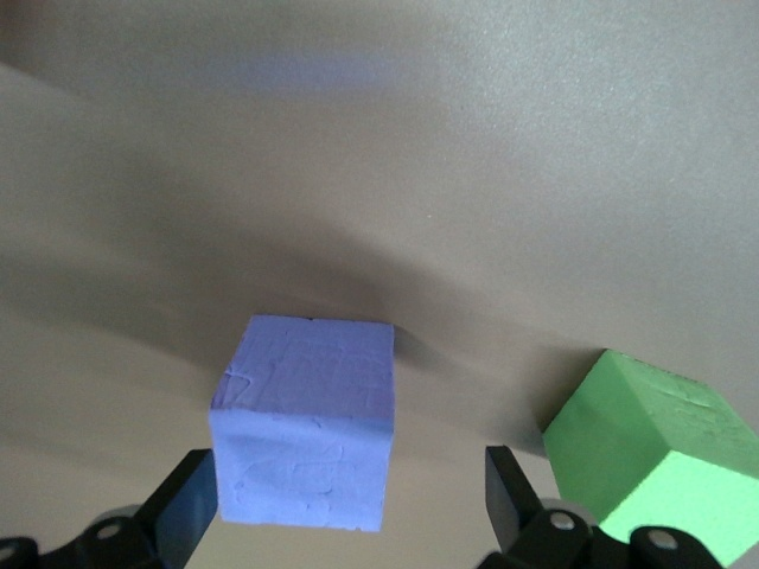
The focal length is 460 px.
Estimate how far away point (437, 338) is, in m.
0.20
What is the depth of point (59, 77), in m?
0.15
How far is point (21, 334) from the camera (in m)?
0.21
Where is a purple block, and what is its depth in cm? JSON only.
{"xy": [301, 415], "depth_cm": 14.7}
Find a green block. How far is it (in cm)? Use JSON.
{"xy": [646, 447], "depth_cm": 16.1}
